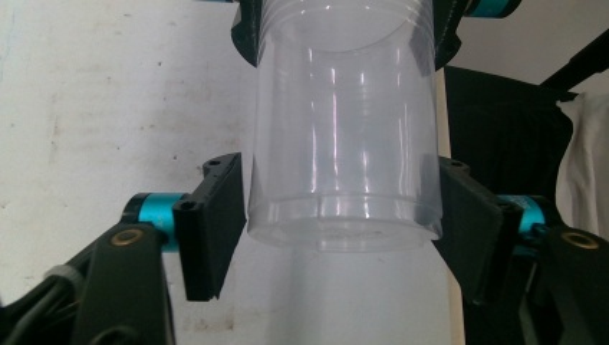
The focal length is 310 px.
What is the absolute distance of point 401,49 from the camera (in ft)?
0.288

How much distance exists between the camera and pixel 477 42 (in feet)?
2.932

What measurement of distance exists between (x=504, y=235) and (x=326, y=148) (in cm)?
4.7

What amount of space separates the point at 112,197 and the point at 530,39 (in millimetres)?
1138

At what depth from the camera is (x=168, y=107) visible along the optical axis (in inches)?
8.37

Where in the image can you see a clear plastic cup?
[343, 122]

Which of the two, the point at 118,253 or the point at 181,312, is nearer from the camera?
the point at 118,253

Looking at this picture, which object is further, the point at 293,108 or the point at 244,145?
the point at 244,145

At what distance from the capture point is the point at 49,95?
0.208 meters

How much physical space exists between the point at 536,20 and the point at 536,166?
0.855 metres

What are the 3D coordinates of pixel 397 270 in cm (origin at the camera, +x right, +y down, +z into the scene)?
(6.0, 6.4, 20.4)

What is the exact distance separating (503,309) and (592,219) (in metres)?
0.131

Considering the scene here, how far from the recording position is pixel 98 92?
211 millimetres

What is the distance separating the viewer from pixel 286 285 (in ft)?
0.647

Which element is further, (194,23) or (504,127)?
(504,127)

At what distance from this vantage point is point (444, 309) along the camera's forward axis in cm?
20.2

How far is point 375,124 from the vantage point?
8.3 centimetres

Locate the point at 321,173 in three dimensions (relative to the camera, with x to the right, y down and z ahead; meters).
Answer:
(0.004, 0.000, 0.080)
